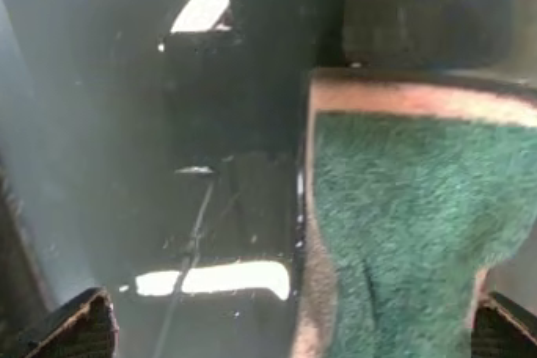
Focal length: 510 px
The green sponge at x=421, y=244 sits 3 centimeters from the gripper's fingertips.
